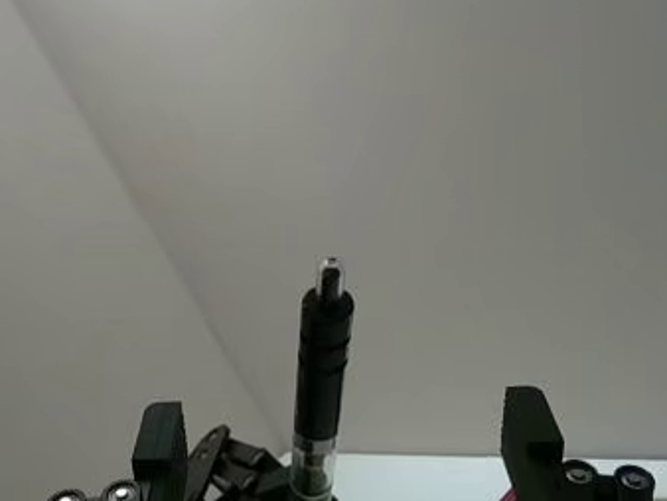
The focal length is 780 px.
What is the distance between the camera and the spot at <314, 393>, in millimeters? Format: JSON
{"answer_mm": 185}
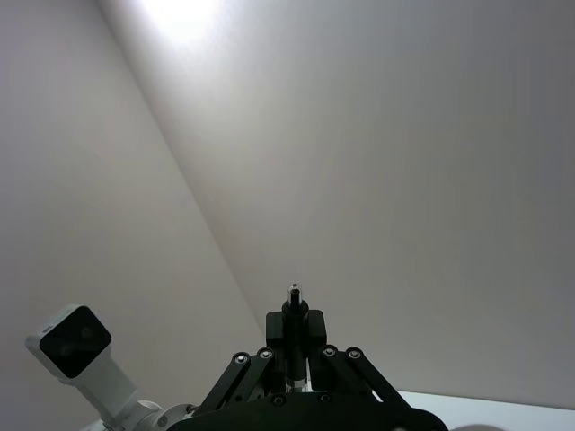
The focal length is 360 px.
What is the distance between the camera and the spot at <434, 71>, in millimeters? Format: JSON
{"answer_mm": 399}
